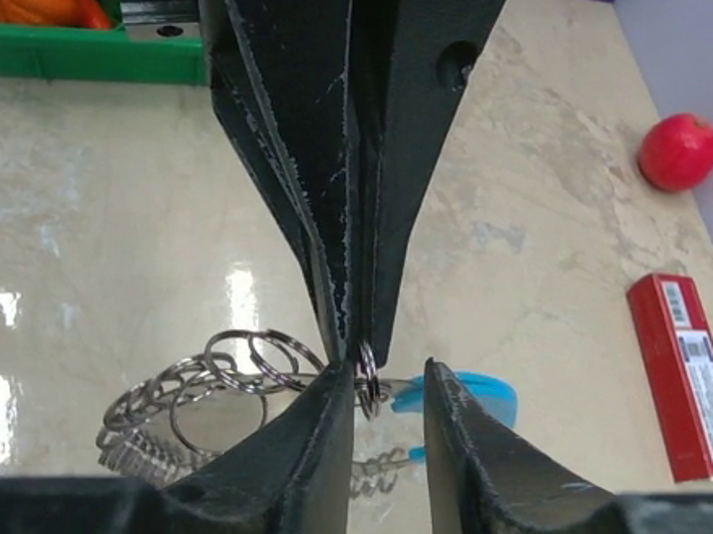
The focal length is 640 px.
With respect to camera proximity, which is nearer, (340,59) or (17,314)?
(340,59)

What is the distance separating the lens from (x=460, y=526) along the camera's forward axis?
0.085m

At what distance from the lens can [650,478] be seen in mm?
528

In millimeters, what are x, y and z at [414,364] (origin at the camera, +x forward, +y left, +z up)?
(520, -48, -80)

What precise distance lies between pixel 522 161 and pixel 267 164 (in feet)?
1.755

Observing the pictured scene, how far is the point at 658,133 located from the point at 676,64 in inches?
4.73

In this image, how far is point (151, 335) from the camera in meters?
0.476

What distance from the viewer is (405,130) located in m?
0.121

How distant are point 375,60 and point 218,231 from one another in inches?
16.92

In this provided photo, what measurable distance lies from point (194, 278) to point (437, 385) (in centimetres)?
40.5

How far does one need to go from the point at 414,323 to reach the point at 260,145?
393 millimetres

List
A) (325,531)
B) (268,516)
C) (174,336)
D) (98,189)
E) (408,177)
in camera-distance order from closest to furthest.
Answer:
(268,516)
(325,531)
(408,177)
(174,336)
(98,189)

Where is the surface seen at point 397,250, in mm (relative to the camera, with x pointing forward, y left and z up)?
(138, -9, 3)

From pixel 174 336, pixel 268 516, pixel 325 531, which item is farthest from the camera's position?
pixel 174 336

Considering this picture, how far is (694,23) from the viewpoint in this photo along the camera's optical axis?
697 mm

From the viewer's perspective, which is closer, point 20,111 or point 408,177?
point 408,177

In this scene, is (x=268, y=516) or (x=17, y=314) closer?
(x=268, y=516)

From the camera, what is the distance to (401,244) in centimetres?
13.7

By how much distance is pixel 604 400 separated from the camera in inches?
21.69

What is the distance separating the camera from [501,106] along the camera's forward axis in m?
0.680

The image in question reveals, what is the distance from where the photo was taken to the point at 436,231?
0.585 meters

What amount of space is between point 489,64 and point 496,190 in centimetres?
16.8

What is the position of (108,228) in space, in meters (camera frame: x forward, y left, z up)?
(0.505, 0.191, 0.030)
